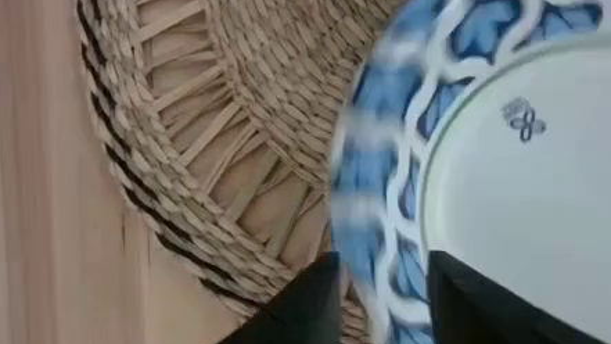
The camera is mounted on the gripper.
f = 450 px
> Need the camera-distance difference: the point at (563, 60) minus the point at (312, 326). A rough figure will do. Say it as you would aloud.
Seventy-six millimetres.
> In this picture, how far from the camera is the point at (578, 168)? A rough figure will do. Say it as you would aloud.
One hundred forty-nine millimetres.
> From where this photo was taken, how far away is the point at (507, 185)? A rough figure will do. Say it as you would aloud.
One hundred fifty-four millimetres.
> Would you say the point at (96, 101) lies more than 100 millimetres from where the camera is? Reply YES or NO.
YES.
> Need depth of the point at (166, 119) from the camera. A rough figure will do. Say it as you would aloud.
Two hundred thirteen millimetres.
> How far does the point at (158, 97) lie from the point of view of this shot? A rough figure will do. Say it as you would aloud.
Two hundred fifteen millimetres.
